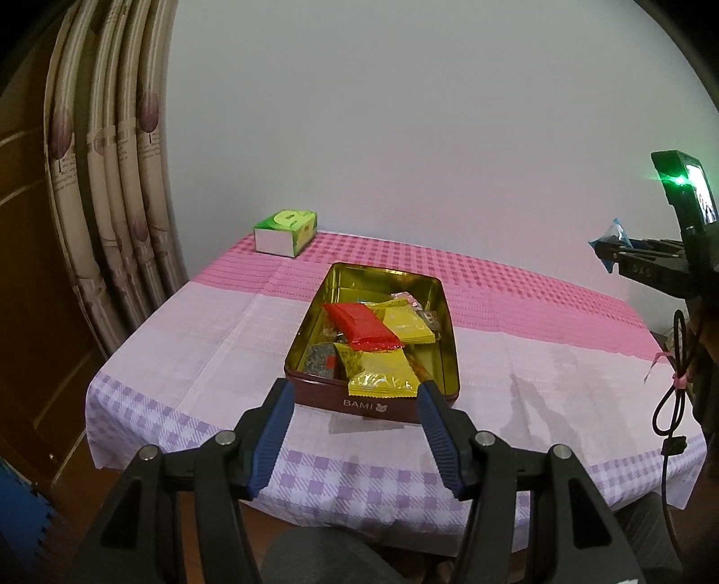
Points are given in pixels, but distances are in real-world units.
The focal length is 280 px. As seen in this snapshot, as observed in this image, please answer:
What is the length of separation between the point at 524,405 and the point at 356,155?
0.588 metres

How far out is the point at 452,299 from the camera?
1.560 ft

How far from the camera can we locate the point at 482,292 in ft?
1.661

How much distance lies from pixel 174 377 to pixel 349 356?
0.719ft

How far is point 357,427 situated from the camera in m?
0.262

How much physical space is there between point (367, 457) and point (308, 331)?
0.547 ft

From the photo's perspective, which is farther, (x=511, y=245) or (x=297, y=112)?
(x=511, y=245)

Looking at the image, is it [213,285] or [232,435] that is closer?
[232,435]

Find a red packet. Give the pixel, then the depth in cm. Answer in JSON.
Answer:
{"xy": [362, 326], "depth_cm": 30.3}

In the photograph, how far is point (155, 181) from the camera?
2.049 ft

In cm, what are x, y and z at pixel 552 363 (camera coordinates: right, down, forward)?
(32.7, 9.0, 36.6)

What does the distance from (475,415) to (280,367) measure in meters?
0.238

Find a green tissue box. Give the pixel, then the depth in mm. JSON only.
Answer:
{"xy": [288, 232], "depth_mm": 520}

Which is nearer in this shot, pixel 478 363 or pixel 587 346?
pixel 478 363

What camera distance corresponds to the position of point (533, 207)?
21.16 inches

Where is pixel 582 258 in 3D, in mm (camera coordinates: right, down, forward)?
(616, -136, 553)

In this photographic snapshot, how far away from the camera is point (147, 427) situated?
216 mm

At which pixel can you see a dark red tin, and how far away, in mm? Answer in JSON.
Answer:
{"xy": [373, 404], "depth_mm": 257}

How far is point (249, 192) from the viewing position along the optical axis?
66.3cm

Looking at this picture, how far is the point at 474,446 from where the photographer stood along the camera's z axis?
70mm
